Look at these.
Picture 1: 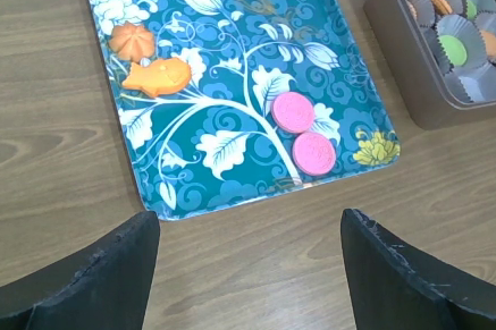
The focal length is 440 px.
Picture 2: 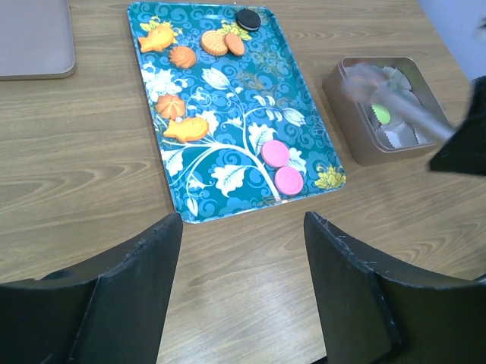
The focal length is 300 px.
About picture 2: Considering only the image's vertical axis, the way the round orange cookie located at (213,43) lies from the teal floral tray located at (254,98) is up.
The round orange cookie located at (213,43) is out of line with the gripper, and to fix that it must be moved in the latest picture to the right.
